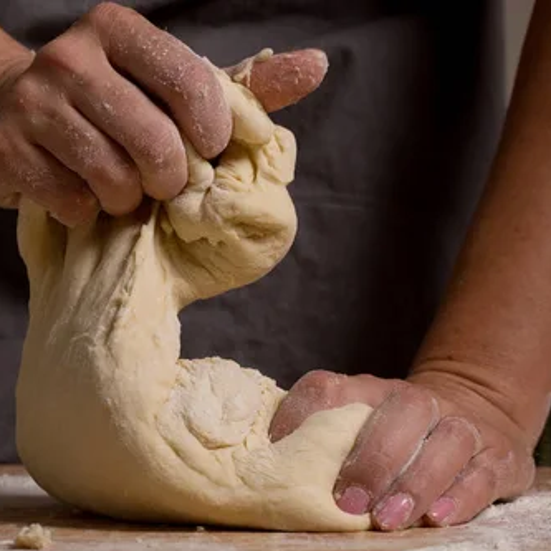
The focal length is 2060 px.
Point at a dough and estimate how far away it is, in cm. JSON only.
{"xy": [136, 369], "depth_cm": 130.1}
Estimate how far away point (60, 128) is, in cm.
130.1
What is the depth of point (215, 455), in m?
1.30
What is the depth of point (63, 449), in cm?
132.3
